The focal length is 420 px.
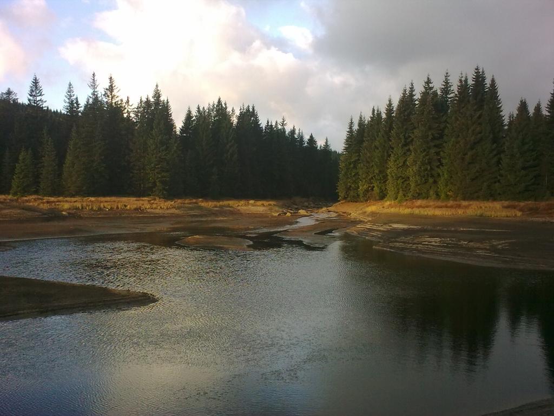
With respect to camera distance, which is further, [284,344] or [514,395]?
[284,344]

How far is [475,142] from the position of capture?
187 feet

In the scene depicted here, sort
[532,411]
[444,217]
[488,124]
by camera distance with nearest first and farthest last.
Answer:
[532,411] → [444,217] → [488,124]

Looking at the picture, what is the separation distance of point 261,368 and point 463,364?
586 centimetres

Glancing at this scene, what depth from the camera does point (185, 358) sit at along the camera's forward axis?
1230cm

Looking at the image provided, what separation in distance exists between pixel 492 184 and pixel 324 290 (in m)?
42.6

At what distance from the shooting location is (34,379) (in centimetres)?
1083

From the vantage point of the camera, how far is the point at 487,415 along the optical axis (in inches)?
353

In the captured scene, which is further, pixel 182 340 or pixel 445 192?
pixel 445 192

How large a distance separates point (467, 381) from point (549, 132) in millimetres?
52818

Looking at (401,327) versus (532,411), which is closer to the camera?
(532,411)

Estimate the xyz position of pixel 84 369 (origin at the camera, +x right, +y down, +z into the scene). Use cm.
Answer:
(-532, 445, 1152)

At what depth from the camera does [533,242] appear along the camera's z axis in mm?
30828

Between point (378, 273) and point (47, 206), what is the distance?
4843 cm

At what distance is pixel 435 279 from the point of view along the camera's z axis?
22969 millimetres

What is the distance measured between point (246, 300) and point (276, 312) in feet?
7.40

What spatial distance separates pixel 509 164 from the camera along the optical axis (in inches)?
2061

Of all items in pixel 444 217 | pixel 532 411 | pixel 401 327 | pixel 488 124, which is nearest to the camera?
pixel 532 411

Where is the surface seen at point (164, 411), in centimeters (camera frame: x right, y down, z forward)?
(-253, 456, 933)

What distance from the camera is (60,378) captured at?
430 inches

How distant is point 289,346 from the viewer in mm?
13422

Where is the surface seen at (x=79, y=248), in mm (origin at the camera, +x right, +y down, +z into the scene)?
(-15591, 3229, 32938)

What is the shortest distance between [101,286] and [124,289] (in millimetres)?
1385
